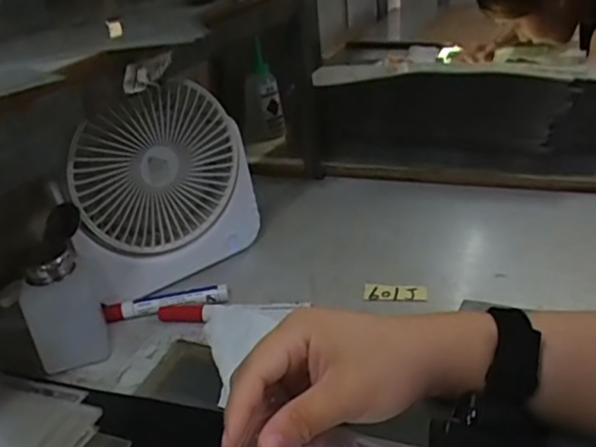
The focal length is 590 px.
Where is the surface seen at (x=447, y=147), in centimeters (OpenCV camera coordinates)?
(20.2, -10.3, 80.4)

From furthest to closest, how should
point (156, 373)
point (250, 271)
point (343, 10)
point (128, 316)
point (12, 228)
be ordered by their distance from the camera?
point (343, 10)
point (12, 228)
point (250, 271)
point (128, 316)
point (156, 373)

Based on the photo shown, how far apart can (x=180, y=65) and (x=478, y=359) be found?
34.4 cm

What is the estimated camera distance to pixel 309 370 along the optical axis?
1.097 ft

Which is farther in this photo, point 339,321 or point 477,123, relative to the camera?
point 477,123

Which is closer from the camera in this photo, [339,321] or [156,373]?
[339,321]

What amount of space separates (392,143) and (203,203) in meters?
0.323

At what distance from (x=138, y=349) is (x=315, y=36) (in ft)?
2.878

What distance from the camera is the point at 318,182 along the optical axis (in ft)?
2.526

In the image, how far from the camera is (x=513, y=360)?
340mm

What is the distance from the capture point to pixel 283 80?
87.9 centimetres

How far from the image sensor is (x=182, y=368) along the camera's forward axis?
49.0 cm

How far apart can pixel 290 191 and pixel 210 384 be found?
0.334 meters

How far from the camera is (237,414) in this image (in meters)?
0.309

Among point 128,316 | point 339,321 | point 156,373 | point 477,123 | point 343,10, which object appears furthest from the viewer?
point 343,10

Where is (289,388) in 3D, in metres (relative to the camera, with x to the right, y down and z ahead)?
(-0.005, 0.096, 0.346)

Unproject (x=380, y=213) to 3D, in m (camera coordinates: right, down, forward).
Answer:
(0.095, -0.011, 0.685)

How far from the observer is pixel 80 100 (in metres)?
0.375

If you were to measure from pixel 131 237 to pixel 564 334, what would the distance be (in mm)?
384

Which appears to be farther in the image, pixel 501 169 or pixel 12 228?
pixel 501 169

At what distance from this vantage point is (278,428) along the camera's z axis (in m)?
0.316

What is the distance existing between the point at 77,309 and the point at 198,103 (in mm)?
211

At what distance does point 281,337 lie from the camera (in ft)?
1.090
